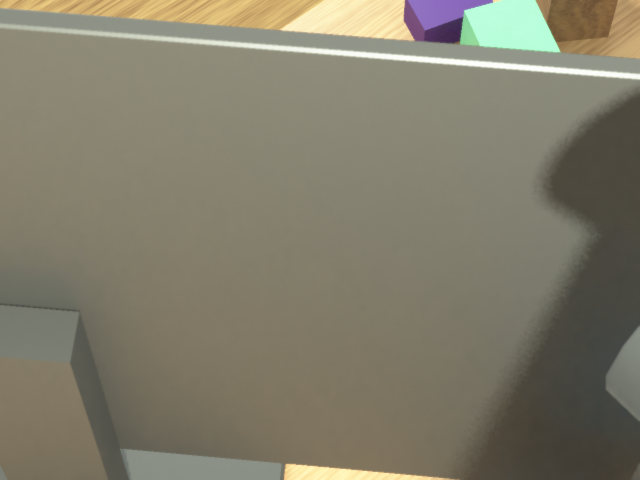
Query: Which one's further back, the point at (163, 242) or the point at (623, 46)?
Result: the point at (623, 46)
Query: the point at (79, 320) further from lens than the point at (253, 472)
Result: nope
Query: Find the depth of the point at (321, 29).
Result: 113.8 centimeters
Query: Quick one: depth of the point at (184, 235)?
Result: 65.3 centimeters
Query: For the log: distance between the point at (163, 242) and the point at (623, 46)?
Result: 56.1 centimeters
